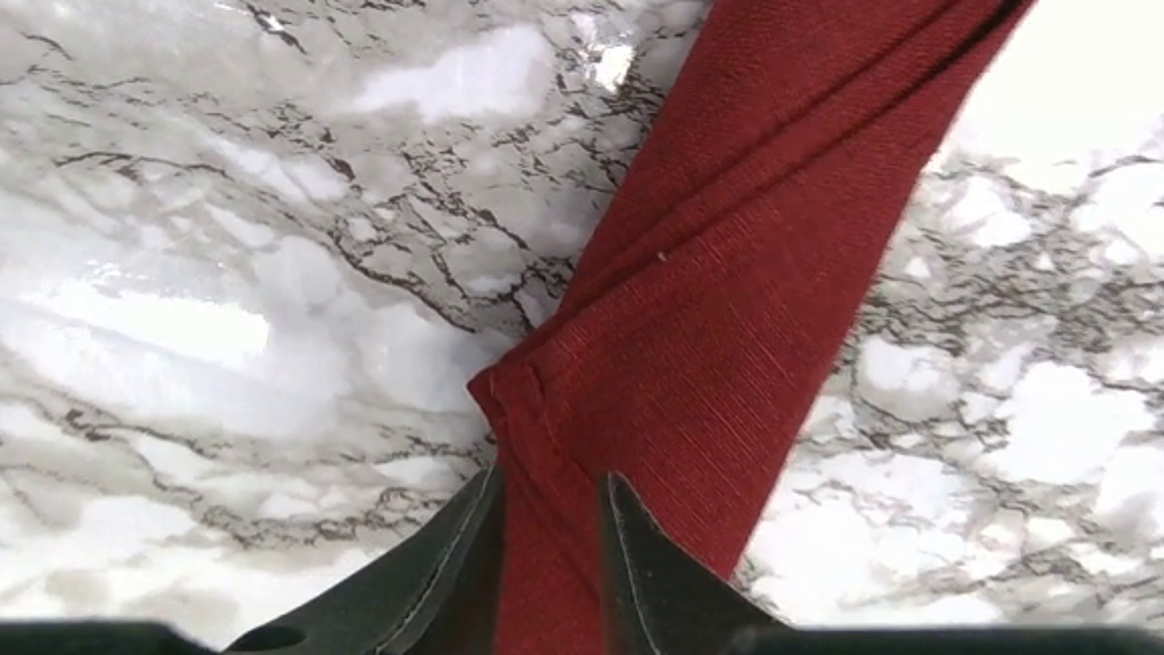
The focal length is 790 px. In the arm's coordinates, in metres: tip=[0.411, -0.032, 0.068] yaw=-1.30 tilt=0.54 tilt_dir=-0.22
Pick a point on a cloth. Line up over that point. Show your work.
Cloth: at (680, 364)
Spot straight below the gripper: (517, 423)
Offset right in the picture ~ 0.037 m
Offset up in the picture ~ 0.010 m
Picture right, in the arm's axes = (cos(yaw), sin(yaw)) = (cos(-1.30), sin(-1.30)) = (0.267, -0.964)
Picture up, in the arm's axes = (-sin(yaw), cos(yaw)) = (0.964, 0.267)
Move = offset right * picture right + offset up * picture up = 0.037 * (0.267, -0.964) + 0.010 * (0.964, 0.267) = (0.020, -0.033) m
Goal = tip + move = (0.411, -0.032) + (0.020, -0.033) = (0.431, -0.065) m
Length of the move = sqrt(0.020**2 + (-0.033)**2) = 0.039 m
Already lined up (within 0.02 m)? 0.039 >= 0.02, so no
